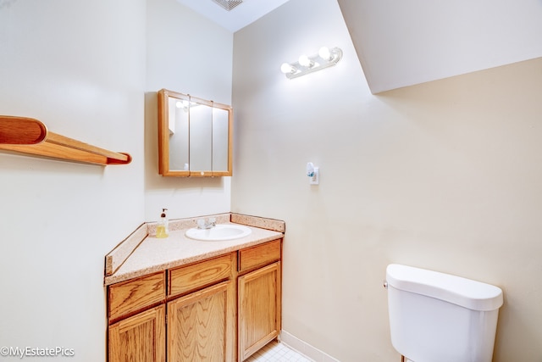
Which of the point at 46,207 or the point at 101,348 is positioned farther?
the point at 101,348

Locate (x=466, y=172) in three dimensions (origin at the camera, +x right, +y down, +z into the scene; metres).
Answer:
(0.94, -0.04, 1.16)

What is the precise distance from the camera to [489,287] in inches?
41.9

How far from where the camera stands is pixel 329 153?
5.37 ft

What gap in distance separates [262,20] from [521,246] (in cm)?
226

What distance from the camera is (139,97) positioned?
60.6 inches

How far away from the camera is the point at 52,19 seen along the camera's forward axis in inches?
27.1

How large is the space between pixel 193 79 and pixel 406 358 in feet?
7.58

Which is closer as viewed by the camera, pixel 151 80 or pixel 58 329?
pixel 58 329

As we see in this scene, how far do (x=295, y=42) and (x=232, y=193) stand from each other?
4.52 feet

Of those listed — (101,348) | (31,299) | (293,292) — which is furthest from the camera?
(293,292)

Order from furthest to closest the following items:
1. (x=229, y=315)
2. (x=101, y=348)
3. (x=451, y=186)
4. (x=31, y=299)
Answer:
(x=229, y=315)
(x=451, y=186)
(x=101, y=348)
(x=31, y=299)

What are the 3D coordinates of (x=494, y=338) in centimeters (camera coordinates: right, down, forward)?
(97, 68, 104)

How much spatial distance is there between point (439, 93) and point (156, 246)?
5.93ft

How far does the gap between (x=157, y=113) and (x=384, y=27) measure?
153 cm

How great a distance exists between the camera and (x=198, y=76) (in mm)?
2031

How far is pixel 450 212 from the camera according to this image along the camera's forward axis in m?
1.20

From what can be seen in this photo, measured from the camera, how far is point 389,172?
4.56 feet

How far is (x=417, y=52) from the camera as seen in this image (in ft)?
3.77

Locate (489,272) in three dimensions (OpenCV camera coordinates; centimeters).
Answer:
(101, 42, 111)

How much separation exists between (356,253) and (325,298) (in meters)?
0.41

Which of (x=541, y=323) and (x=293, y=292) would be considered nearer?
(x=541, y=323)

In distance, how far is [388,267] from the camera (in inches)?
51.3
